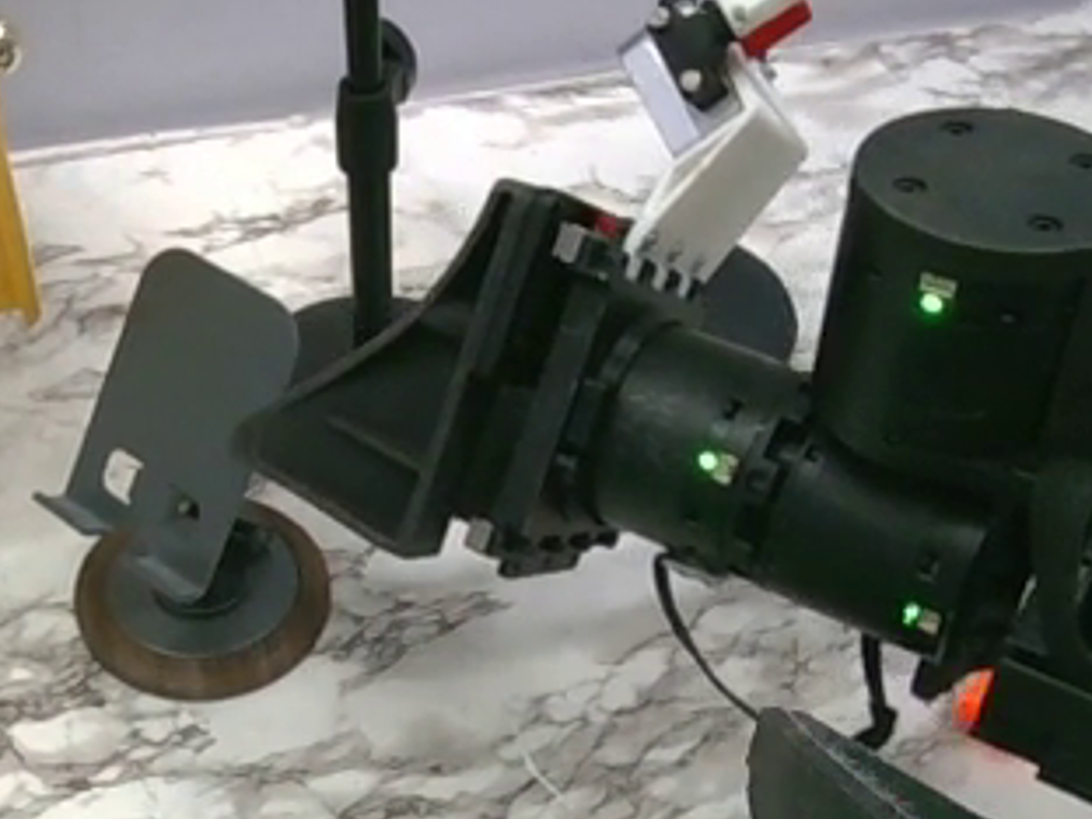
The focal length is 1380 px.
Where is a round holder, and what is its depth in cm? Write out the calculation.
Pixel: (246, 631)
Edges: (80, 635), (327, 583)
Span in the image = sqrt((327 - 80)**2 + (635 - 583)**2) = 252 px
True span ~ 9.2 cm
Depth = focal length * true span / span in the image = 1380 * 9.2 / 252 = 50.4 cm
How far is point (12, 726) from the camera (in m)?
0.47
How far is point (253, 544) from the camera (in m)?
0.51
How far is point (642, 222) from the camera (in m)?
0.35
